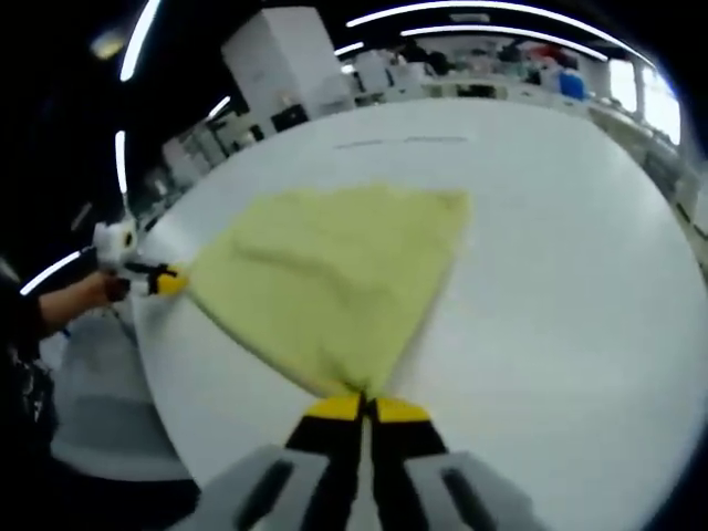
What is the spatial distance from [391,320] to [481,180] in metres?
0.209

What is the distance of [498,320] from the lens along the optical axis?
0.423 ft

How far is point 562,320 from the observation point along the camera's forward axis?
110 mm

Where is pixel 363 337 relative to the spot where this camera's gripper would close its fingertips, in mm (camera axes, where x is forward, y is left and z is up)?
(9, 11, 25)

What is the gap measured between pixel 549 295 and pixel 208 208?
74.6 cm

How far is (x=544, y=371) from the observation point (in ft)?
0.322

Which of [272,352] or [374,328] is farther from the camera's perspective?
[272,352]

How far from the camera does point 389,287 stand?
15.3cm

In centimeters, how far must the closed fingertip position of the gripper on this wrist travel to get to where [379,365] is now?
1.3

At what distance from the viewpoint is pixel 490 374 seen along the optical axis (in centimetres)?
11.1

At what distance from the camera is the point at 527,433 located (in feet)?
0.269

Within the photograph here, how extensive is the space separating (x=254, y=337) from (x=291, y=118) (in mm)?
2718

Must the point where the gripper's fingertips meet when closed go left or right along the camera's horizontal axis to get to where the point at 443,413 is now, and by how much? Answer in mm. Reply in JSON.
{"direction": "right", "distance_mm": 32}

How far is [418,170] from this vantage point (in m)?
0.277

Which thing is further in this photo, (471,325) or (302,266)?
(302,266)

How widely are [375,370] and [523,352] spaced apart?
89mm

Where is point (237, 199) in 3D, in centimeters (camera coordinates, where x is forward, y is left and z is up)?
(45.9, 29.4, 20.3)

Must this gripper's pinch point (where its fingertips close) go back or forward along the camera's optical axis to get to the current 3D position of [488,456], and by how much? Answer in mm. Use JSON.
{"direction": "back", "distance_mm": 45}

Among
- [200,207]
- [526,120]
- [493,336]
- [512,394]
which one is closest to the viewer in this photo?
[512,394]

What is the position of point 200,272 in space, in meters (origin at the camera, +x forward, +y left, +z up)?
(0.285, 0.242, 0.021)

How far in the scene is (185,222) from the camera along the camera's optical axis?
0.571 meters

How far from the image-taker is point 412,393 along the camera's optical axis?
0.120m

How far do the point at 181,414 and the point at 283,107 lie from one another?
120.70 inches

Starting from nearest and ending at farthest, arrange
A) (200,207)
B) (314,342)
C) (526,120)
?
(314,342) < (526,120) < (200,207)

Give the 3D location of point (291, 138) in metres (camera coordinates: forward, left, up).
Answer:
(0.809, 0.305, 0.627)

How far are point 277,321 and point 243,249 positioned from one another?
0.152m
